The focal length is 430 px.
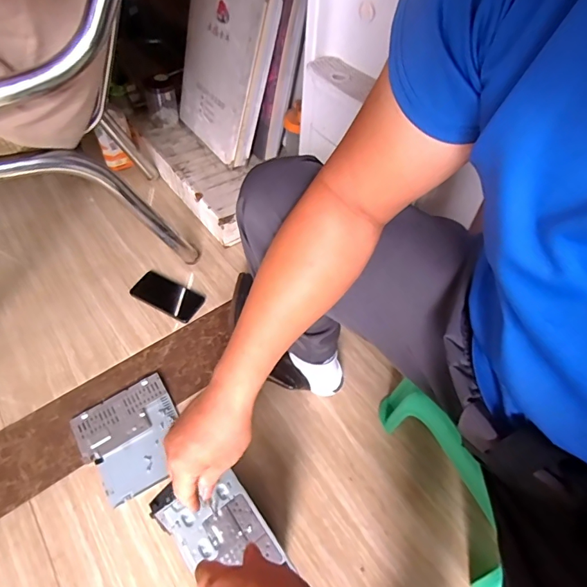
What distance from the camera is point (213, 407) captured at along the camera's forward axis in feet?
1.34

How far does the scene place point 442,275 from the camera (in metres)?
0.50

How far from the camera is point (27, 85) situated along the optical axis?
549 mm

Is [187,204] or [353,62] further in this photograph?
[187,204]

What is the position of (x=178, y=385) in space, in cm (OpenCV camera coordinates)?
(-23.1, 18.3, 85.4)

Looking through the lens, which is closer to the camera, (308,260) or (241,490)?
(308,260)

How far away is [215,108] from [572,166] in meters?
1.07

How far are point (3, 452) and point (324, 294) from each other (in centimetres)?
71.3

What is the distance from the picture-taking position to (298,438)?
81.0 cm

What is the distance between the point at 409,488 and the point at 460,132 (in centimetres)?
64.9

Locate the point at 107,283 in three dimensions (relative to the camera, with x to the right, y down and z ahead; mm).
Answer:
(-439, -23, 997)

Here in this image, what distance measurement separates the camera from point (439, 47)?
0.26m

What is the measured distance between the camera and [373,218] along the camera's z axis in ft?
1.39

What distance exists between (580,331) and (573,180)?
9.7 cm

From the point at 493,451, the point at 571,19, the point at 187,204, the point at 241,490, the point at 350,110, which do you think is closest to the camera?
the point at 571,19

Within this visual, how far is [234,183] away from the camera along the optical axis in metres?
1.12

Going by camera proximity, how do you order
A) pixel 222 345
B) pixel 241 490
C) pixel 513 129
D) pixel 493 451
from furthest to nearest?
pixel 222 345 → pixel 241 490 → pixel 493 451 → pixel 513 129

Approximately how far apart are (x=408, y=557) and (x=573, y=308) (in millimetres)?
598

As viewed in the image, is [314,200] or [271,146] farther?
[271,146]

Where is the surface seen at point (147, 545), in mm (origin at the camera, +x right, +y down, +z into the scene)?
(-235, 403, 690)

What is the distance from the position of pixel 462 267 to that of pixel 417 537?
1.558ft

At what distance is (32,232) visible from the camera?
1.05m

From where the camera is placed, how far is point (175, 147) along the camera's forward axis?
1210 millimetres
